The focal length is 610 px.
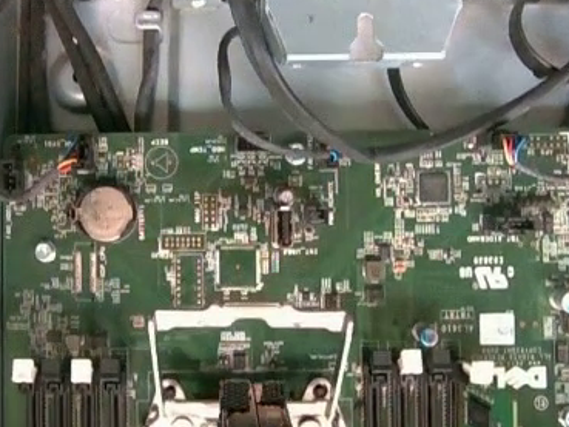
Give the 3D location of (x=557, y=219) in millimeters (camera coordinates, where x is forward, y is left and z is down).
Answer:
(242, -102, 2)

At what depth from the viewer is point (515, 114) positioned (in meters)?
0.227

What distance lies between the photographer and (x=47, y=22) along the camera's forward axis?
0.771 ft

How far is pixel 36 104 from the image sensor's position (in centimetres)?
23.5

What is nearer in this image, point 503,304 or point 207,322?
point 207,322

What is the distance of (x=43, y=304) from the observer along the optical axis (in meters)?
0.223

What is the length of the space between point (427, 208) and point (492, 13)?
0.284 feet

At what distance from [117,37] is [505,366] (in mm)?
196

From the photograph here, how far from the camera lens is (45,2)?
0.739 ft

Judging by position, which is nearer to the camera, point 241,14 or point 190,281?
point 241,14

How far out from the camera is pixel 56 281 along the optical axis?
0.224 m

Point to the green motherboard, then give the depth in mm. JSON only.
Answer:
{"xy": [235, 210], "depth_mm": 230}

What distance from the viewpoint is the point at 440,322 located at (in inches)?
9.40

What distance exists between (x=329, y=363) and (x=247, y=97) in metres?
0.106

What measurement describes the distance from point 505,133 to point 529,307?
0.219 feet

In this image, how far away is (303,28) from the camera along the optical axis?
0.148 m

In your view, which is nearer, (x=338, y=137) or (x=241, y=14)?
(x=241, y=14)

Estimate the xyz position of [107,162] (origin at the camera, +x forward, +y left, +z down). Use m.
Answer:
(0.224, 0.067, -0.019)
